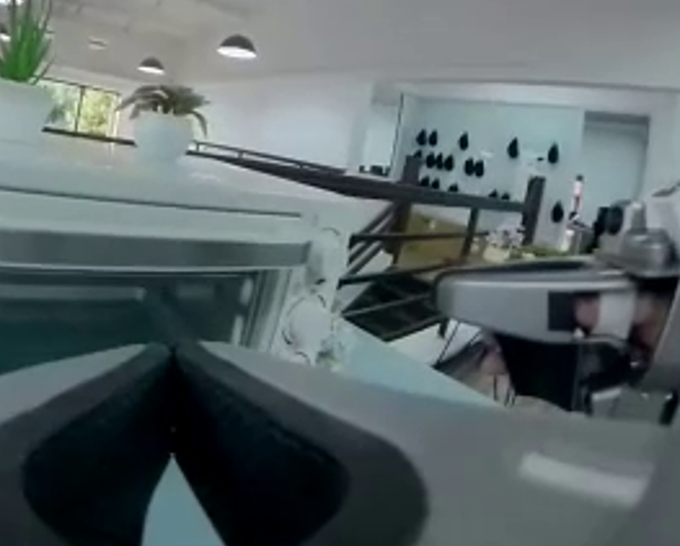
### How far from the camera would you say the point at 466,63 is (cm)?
approx. 395.1 cm

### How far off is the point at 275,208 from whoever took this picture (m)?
approx. 0.315 m

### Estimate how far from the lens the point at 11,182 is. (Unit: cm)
approx. 15.5 cm

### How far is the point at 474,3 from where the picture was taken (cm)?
approx. 371.8 cm

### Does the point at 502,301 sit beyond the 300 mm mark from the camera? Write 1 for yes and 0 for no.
0

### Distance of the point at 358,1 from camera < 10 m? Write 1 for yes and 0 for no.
1

